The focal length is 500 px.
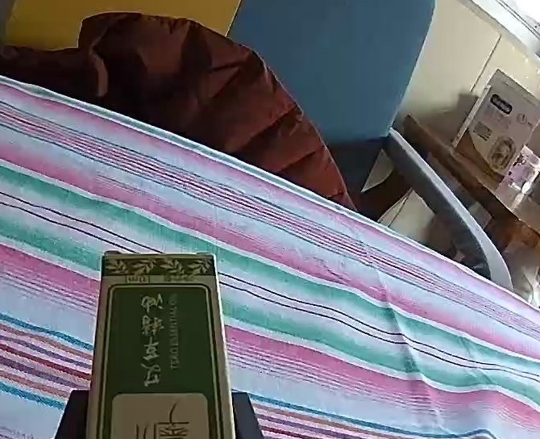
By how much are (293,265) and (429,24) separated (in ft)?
2.712

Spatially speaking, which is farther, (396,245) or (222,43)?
(222,43)

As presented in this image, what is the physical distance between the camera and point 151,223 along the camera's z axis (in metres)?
0.260

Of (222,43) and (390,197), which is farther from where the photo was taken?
(390,197)

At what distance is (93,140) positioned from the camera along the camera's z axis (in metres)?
0.308

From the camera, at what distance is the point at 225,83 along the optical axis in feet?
1.727

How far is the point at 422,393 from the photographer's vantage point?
0.261m

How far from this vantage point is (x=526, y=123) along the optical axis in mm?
1082

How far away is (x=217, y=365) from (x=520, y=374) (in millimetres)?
348

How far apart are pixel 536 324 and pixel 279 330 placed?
39.3cm

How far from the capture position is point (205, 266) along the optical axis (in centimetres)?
12.8

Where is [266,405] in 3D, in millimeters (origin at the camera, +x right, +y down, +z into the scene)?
(0, 75, 193)

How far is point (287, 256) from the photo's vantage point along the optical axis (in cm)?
30.8

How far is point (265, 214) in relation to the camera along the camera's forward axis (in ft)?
1.125

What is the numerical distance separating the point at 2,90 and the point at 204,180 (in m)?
0.157

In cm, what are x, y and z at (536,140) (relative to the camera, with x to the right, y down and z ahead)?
(86.9, -27.0, 142.5)

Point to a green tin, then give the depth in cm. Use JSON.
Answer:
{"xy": [160, 406], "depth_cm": 9.5}

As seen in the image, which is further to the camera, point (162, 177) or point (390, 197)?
point (390, 197)
